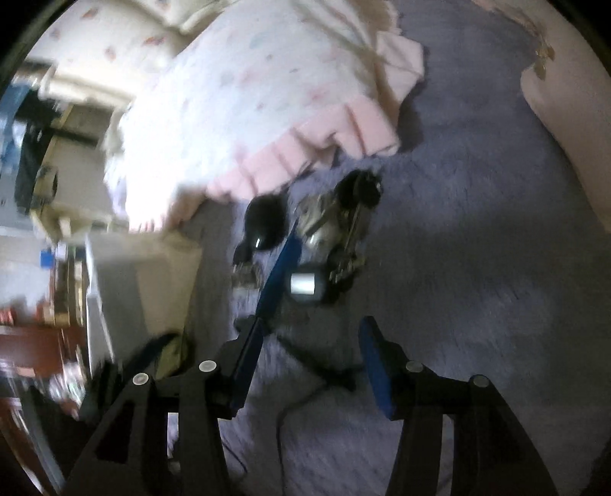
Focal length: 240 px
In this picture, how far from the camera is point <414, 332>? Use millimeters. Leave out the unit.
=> 153
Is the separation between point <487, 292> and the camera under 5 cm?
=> no
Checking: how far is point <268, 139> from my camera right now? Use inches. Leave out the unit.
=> 7.5
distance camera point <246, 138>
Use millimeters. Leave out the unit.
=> 203
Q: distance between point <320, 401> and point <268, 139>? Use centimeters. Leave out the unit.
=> 24.2
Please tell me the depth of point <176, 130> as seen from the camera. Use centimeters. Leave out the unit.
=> 28.2
